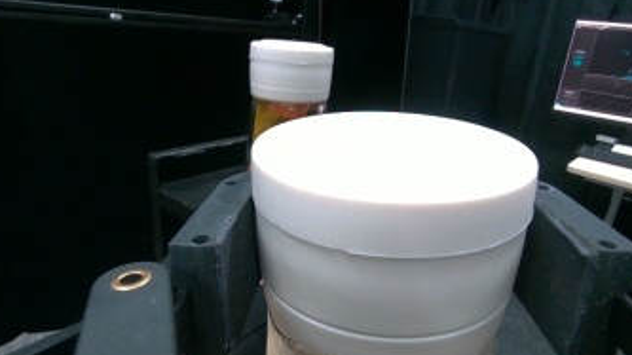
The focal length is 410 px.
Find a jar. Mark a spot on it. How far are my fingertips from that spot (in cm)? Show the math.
Where the fingertips would meet: at (377, 202), depth ~ 11.2 cm
Jar: at (390, 236), depth ~ 6.2 cm
Ahead = object depth - fingertip depth = 6.2 - 11.2 = -5.0 cm
Right of the fingertips ~ -0.2 cm
Down from the fingertips ~ 0.1 cm
Straight-line distance = sqrt(ahead**2 + right**2 + down**2) = sqrt((-5.0)**2 + (-0.2)**2 + 0.1**2) = 5.0 cm
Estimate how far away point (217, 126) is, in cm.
134.4
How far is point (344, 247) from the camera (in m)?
0.064
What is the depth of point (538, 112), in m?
2.051
